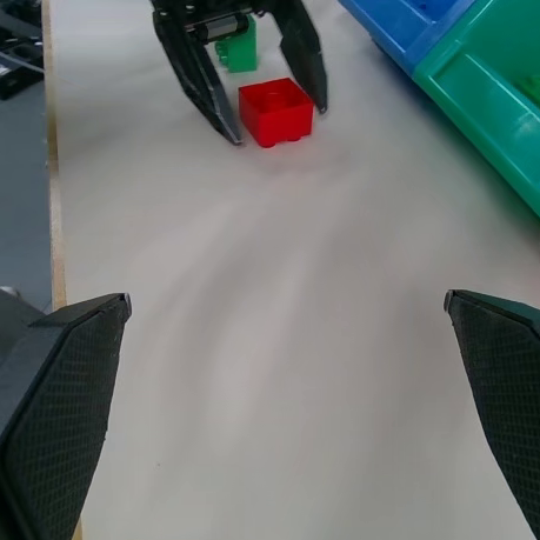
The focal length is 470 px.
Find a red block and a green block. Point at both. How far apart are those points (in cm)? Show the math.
Red block: pixel (277, 112), depth ≈ 24.6 cm
Green block: pixel (237, 52), depth ≈ 30.0 cm
Difference in the image plane ≈ 6.3 cm
Depth difference = 30.0 − 24.6 = 5.4 cm
Distance = √(difference in the image plane² + depth difference²) = √(6.3² + 5.4²) = 8.3 cm
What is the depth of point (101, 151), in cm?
26.9
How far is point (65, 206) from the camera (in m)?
0.236
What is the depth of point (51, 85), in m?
0.320
